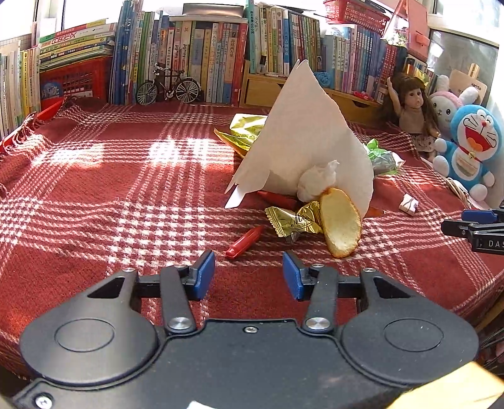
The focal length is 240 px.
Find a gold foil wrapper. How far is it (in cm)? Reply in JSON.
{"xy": [293, 222], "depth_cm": 21.5}
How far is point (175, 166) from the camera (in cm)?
29.2
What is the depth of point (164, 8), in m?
0.431
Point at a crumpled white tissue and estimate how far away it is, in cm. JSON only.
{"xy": [317, 181], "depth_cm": 23.8}
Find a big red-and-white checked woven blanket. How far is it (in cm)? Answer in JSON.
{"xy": [94, 195], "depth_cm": 22.3}
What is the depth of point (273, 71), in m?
0.604
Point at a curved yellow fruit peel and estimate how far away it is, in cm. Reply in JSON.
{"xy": [340, 226], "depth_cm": 22.7}
